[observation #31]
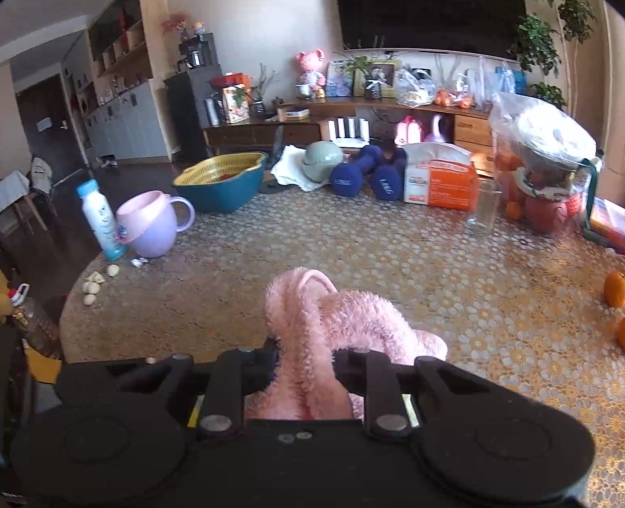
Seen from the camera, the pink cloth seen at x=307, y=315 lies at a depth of 113 millimetres.
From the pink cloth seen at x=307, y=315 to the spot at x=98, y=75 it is 4742 millimetres.
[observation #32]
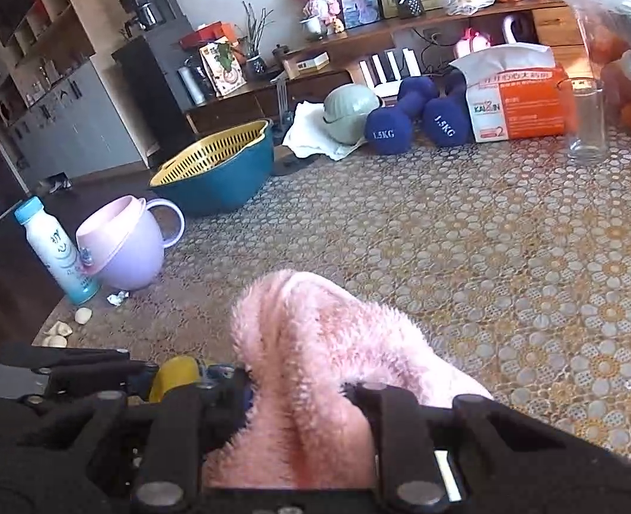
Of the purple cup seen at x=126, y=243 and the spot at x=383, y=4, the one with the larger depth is the spot at x=383, y=4.
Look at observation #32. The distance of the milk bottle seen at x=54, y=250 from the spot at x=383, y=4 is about 1850 millimetres.
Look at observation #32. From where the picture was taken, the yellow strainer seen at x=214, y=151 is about 687 millimetres away.
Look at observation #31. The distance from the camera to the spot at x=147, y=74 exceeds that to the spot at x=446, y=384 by 2339 millimetres.
